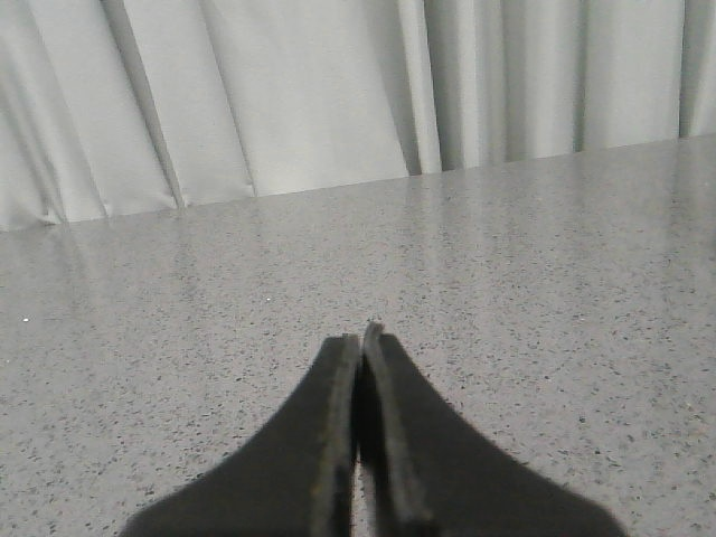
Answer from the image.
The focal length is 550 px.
Question: is the point at [133, 322] more distant from the lens than the point at [609, 452]
Yes or no?
Answer: yes

Question: is the point at [391, 19] more distant from the lens than the point at [68, 445]
Yes or no?
Answer: yes

Question: is the point at [75, 229] more distant from the lens than the point at [411, 476]
Yes or no?
Answer: yes

Question: Length of the straight line joining the point at [411, 476] and the point at [75, 229]? Answer in a sentence.
Answer: The point at [411, 476] and the point at [75, 229] sit about 66.9 centimetres from each other.

Question: what depth is the point at [496, 154] at
Answer in a sentence.
Answer: The estimated depth of the point at [496, 154] from the camera is 71.9 centimetres.

